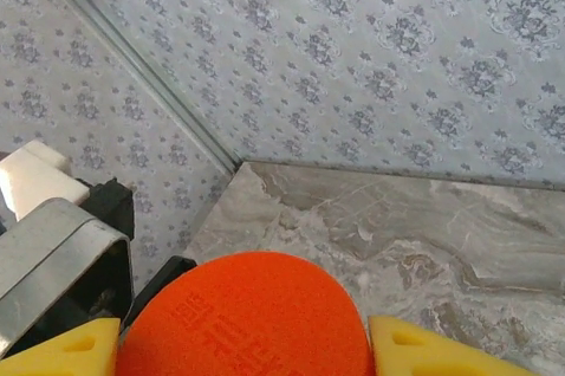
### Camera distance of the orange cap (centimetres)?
8.5

